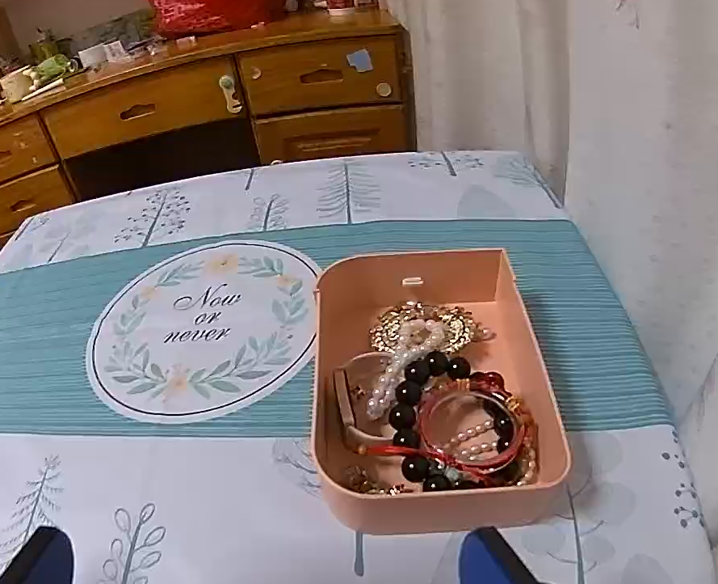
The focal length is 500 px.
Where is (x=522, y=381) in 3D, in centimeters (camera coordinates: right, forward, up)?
(10.2, 29.0, -5.0)

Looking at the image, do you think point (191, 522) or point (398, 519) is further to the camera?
point (191, 522)

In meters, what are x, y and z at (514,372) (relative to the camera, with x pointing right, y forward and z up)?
(0.102, 0.307, -0.048)

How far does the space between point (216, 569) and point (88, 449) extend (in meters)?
0.132

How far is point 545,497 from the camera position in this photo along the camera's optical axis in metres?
0.210

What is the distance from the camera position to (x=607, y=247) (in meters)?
0.380

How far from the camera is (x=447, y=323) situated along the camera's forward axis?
0.335m

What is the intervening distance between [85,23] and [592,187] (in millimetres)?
1563

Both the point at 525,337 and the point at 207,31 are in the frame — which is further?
the point at 207,31

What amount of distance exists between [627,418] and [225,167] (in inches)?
41.86

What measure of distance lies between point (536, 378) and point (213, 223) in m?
0.348

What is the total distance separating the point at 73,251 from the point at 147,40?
0.972 metres

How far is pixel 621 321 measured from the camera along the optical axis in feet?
1.127

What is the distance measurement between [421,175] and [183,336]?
0.304m

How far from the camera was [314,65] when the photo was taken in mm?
970

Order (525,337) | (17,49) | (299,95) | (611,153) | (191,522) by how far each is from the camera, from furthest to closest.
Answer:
1. (17,49)
2. (299,95)
3. (611,153)
4. (525,337)
5. (191,522)

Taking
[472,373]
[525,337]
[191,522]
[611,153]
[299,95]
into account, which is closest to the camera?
[191,522]

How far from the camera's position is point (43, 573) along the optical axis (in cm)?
7.5

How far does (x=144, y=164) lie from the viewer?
1.133 meters

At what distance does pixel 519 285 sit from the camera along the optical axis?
378 mm

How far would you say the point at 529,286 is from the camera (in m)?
0.377

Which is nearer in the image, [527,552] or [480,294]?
[527,552]

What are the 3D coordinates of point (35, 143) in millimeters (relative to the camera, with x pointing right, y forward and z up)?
(-759, 995, 409)
